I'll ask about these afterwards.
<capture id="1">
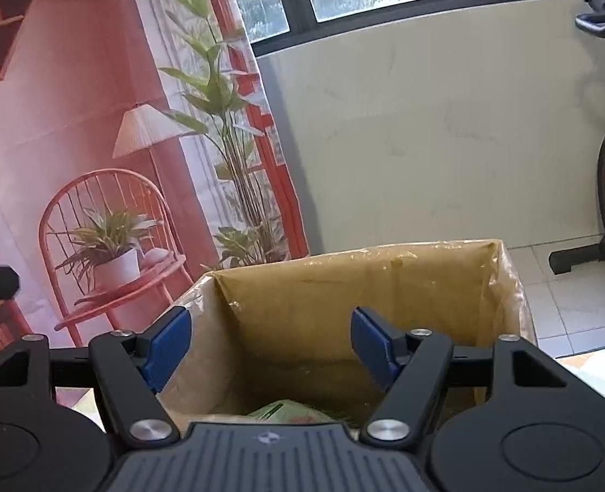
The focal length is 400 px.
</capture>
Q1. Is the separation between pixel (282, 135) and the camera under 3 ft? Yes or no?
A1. no

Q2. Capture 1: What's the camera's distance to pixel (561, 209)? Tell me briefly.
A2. The range from the camera to pixel (561, 209) is 4.4 ft.

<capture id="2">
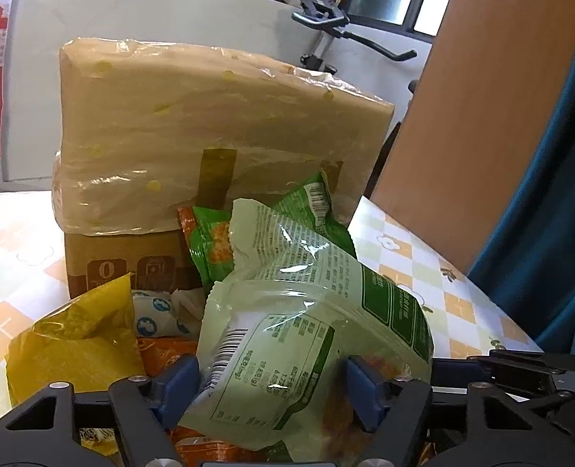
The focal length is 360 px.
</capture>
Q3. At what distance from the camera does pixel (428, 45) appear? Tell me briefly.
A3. Along the camera's viewing axis, pixel (428, 45) is 3.8 ft out.

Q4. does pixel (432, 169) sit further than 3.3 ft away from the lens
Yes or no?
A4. no

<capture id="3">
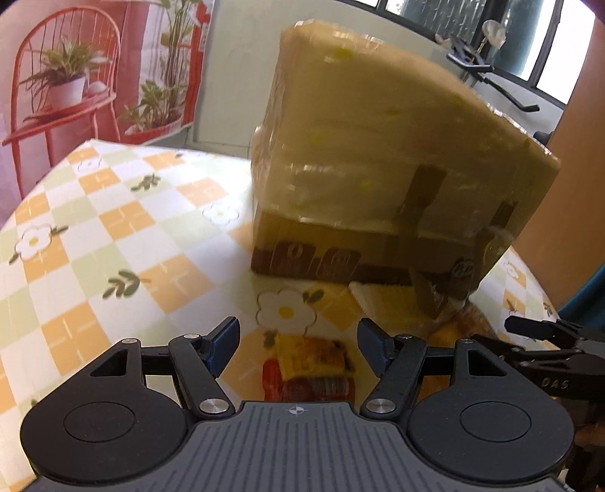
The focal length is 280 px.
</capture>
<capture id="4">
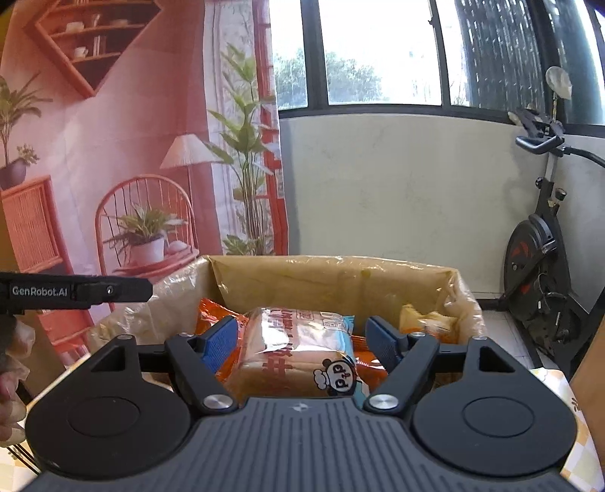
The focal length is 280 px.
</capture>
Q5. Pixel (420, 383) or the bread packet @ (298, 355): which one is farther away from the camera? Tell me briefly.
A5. Depth comparison of pixel (420, 383) and the bread packet @ (298, 355): the farther is the bread packet @ (298, 355).

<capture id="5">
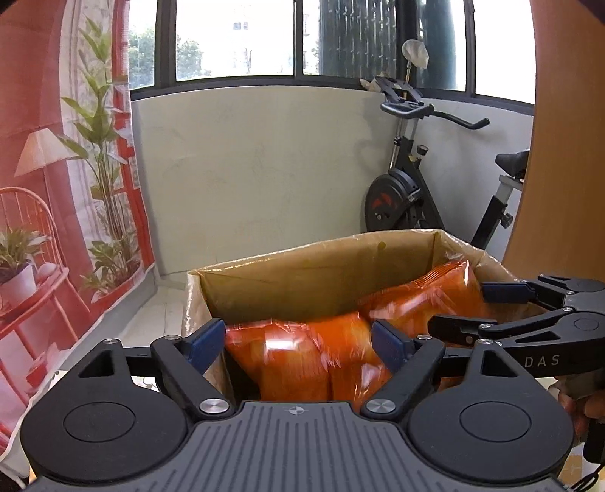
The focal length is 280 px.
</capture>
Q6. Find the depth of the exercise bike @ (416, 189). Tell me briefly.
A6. The exercise bike @ (416, 189) appears at a camera distance of 3.8 ft.

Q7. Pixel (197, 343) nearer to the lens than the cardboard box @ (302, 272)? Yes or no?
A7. yes

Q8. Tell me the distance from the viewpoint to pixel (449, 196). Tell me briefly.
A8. Looking through the camera, pixel (449, 196) is about 4.1 ft away.

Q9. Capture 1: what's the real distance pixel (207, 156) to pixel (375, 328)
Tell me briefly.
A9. The Euclidean distance from pixel (207, 156) to pixel (375, 328) measures 3.8 ft.

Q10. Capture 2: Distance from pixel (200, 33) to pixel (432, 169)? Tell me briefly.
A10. Pixel (200, 33) lies at a distance from pixel (432, 169) of about 4.1 ft.

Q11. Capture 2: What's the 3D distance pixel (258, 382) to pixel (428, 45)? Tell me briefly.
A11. The real-world distance between pixel (258, 382) and pixel (428, 45) is approximately 4.6 ft.

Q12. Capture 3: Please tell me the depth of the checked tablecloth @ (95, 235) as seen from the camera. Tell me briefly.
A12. Along the camera's viewing axis, the checked tablecloth @ (95, 235) is 0.8 ft out.

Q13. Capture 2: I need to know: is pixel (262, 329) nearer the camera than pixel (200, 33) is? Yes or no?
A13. yes

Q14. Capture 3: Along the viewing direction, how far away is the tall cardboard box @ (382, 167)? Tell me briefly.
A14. Along the camera's viewing axis, the tall cardboard box @ (382, 167) is 0.6 ft out.

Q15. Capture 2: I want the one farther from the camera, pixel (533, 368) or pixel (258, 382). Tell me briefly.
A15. Ranking pixel (533, 368) and pixel (258, 382) by depth, the farther comes out as pixel (533, 368).

